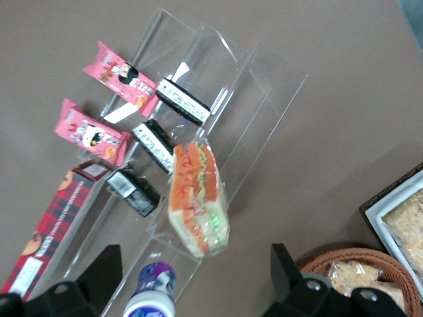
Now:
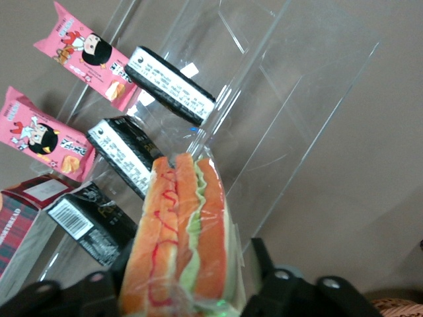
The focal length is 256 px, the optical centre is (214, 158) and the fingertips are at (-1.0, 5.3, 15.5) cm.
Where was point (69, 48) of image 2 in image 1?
[109, 73]
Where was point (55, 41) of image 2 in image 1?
[100, 68]
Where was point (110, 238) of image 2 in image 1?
[145, 196]
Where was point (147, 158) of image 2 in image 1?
[168, 146]
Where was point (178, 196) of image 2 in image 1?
[191, 165]
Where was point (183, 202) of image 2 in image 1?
[194, 168]
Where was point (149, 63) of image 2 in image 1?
[170, 88]
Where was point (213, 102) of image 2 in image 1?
[209, 111]
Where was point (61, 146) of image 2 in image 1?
[103, 140]
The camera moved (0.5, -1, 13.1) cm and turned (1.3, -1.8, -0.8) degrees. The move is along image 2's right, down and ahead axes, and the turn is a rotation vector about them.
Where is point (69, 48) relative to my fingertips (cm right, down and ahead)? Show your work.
Match in image 1: (109, 73)
Lens distortion: small
With the camera's turn undone = (109, 73) rotated by (-1.3, 1.8, 0.8) degrees = (120, 79)
Parallax in x = 120 − 69 = 51 px
Pixels from centre = 120 − 214 = -94 px
Depth = (focal length × move right − pixels from centre × move ahead) ÷ parallax = (256 × 0.5 − (-94) × 13.1) ÷ 51 = (128 − (-1231.4)) ÷ 51 = 1359.4 ÷ 51 = 26.7 cm
Right of the camera ≈ -15.3 cm
Down from the camera ≈ -11.7 cm
Offset = (right, down, depth) − fingertips = (-15.3, -11.7, 26.7) − (-1.0, 5.3, 15.5) = (-14.3, -17.0, 11.2) cm
Between the fingers? no
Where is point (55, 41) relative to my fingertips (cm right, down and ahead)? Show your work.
Match in image 1: (100, 68)
Lens distortion: small
With the camera's turn undone = (100, 68) rotated by (-1.3, 1.8, 0.8) degrees = (112, 74)
Parallax in x = 112 − 55 = 57 px
Pixels from centre = 112 − 214 = -102 px
Depth = (focal length × move right − pixels from centre × move ahead) ÷ parallax = (256 × 0.5 − (-102) × 13.1) ÷ 57 = (128 − (-1336.2)) ÷ 57 = 1464.2 ÷ 57 = 25.7 cm
Right of the camera ≈ -16.1 cm
Down from the camera ≈ -12.1 cm
Offset = (right, down, depth) − fingertips = (-16.1, -12.1, 25.7) − (-1.0, 5.3, 15.5) = (-15.1, -17.4, 10.2) cm
Between the fingers? no
